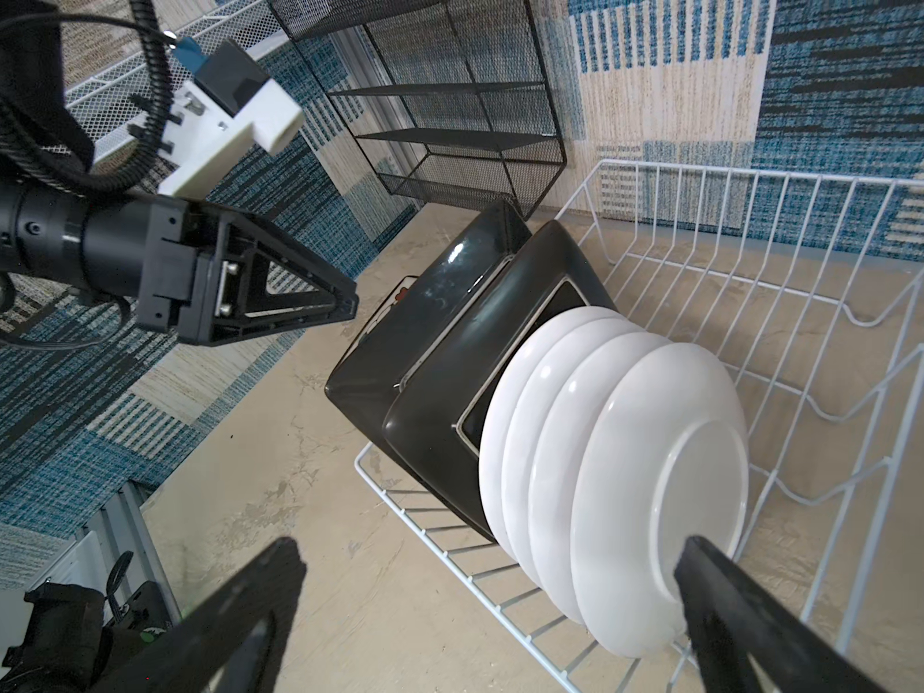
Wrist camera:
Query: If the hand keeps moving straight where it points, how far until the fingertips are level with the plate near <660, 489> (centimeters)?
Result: 9.8 cm
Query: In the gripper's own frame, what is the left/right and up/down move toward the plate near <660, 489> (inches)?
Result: 3.8 in right, then 3.2 in down
